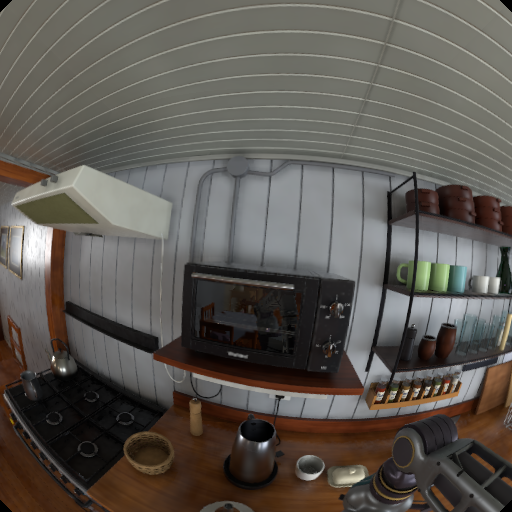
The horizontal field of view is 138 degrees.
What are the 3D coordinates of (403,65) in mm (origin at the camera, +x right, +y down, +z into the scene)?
(270, -349, 208)

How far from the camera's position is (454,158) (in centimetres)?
41.9

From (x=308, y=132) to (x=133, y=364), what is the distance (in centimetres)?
119.7

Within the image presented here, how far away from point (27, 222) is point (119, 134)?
167.8 centimetres

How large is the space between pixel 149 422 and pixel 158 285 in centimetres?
62.1

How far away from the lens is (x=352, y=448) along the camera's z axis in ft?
1.733

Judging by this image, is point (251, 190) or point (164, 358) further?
point (251, 190)

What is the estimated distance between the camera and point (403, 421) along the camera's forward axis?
0.578 meters

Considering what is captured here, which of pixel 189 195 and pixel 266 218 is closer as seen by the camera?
pixel 266 218

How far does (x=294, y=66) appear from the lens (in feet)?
0.963

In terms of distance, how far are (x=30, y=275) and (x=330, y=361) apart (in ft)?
7.105

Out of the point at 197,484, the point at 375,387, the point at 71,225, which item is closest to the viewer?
the point at 197,484

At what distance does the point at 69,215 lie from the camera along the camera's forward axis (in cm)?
46.9

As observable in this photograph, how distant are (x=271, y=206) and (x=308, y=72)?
461 mm

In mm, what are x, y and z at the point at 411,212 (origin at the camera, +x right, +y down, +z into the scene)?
(433, -121, 476)

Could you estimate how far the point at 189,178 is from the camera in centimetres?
77.8

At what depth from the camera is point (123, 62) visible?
0.248m

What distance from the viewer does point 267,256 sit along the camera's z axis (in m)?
0.719

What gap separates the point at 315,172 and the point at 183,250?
0.563 m

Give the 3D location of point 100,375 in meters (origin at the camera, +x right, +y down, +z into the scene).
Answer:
(-0.916, 0.704, 0.879)

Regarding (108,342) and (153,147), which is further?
(108,342)

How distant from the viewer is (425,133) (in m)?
0.378

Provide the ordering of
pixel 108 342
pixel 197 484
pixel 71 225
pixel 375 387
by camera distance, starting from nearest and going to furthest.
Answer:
1. pixel 197 484
2. pixel 71 225
3. pixel 375 387
4. pixel 108 342
